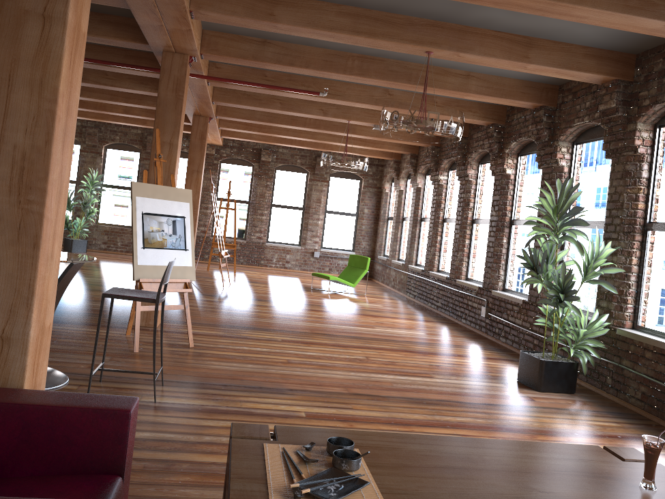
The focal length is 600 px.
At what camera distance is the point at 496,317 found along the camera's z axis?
853cm

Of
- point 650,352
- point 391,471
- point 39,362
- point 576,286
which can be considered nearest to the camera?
point 391,471

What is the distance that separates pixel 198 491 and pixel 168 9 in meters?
4.01

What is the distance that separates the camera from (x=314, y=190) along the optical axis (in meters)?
16.3

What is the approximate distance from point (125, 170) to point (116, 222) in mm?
1386

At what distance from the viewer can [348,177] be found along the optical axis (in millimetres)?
16516

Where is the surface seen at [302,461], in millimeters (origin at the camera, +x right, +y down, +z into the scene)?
(-103, 723, 2109)

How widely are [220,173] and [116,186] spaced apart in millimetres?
2674

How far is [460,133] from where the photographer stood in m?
5.59

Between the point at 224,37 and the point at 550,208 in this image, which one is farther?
the point at 224,37

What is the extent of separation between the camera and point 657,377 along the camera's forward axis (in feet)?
17.5

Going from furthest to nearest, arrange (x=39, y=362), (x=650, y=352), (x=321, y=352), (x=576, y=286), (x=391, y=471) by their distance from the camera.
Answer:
1. (x=576, y=286)
2. (x=321, y=352)
3. (x=650, y=352)
4. (x=39, y=362)
5. (x=391, y=471)

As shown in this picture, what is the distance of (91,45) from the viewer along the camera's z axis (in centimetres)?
789

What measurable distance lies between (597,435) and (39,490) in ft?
13.2

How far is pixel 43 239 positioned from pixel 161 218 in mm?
3572

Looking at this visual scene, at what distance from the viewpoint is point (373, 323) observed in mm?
8946

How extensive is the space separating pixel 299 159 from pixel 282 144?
1.93 m

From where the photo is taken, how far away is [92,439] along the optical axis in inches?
89.2

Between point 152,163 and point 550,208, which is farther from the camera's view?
point 152,163

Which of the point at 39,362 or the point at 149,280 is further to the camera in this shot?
the point at 149,280

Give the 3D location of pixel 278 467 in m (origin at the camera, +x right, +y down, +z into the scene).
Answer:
(-0.18, 0.72, 2.03)

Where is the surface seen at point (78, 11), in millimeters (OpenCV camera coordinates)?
(-1069, -999, 2496)

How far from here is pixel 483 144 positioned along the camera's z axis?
957cm
